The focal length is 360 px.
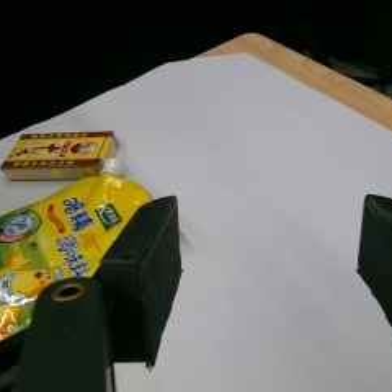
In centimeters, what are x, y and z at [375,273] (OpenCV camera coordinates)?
(4.6, 2.0, 8.6)

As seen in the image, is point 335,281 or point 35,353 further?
point 335,281

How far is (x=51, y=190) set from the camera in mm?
427

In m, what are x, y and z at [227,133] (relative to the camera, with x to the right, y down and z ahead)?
(0.040, -0.078, 0.439)

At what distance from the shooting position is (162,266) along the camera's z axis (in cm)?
8.1

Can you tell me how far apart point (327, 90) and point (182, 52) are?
2.964ft

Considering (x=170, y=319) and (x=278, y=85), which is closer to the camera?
(x=170, y=319)

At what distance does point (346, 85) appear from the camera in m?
0.489

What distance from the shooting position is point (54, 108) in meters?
1.131

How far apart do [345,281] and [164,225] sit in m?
0.251

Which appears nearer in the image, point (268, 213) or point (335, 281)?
point (335, 281)

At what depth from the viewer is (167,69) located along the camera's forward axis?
22.22 inches

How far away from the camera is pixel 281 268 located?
1.008ft

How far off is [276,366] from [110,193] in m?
0.236

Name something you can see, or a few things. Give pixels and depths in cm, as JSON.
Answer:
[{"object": "small yellow-and-red box", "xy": [62, 154], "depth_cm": 42.9}, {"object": "table", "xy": [270, 276], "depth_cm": 30.5}]

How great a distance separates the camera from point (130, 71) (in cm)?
120.7

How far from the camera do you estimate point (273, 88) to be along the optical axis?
0.484 m

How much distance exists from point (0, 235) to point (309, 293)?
0.295 meters
